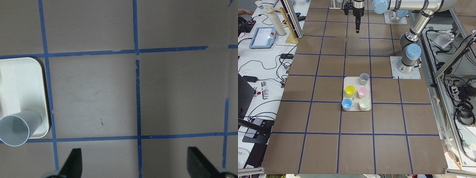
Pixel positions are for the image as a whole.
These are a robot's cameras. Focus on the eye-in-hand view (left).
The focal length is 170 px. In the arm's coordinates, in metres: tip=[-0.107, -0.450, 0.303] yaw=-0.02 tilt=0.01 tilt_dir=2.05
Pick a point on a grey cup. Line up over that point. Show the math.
Grey cup: pixel (17, 128)
Going straight down, the gripper lands at: (126, 99)
Error right in the image ≈ -0.290 m
Error up in the image ≈ -0.070 m
Image right, in the arm's axes = (cos(yaw), sin(yaw)) = (cos(-0.02), sin(-0.02)) = (1.000, -0.020)
Image up, in the arm's axes = (-sin(yaw), cos(yaw)) = (0.020, 1.000)
Move = error right × image right + error up × image up = -0.290 × (1.000, -0.020) + (-0.070) × (0.020, 1.000) = (-0.291, -0.064) m
Target = tip + move = (-0.107, -0.450) + (-0.291, -0.064) = (-0.398, -0.514) m
Distance to move = √((-0.291)² + (-0.064)²) = 0.298 m
Lined up already (within 0.02 m)? 0.298 ≥ 0.02, so no
